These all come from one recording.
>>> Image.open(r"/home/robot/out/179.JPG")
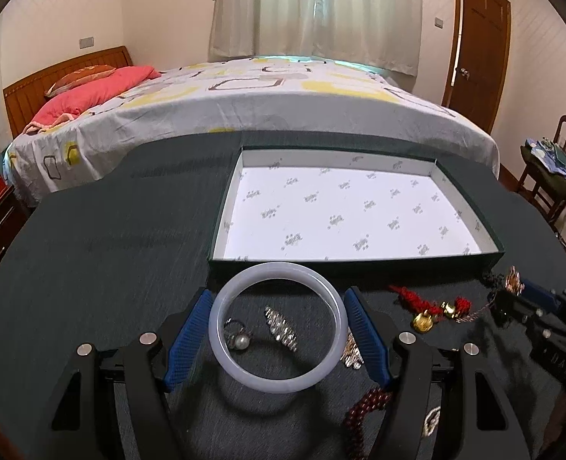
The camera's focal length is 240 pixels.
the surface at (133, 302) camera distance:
18.2 cm
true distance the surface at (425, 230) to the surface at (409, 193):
7.7 cm
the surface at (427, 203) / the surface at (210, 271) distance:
30.0 cm
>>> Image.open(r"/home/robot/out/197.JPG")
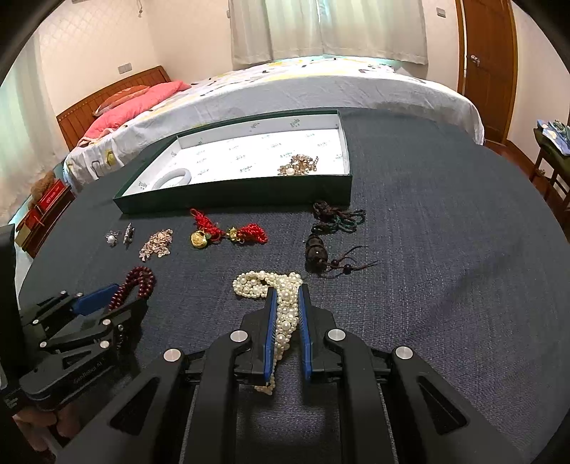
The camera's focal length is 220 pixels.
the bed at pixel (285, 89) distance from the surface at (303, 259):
50.4 cm
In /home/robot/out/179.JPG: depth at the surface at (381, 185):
32.1 cm
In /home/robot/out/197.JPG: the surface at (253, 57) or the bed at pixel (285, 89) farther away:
The surface at (253, 57)
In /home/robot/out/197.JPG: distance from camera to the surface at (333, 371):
6.1 cm
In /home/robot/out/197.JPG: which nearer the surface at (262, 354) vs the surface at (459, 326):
The surface at (262, 354)
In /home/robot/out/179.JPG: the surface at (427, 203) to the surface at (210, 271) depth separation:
8.3 cm
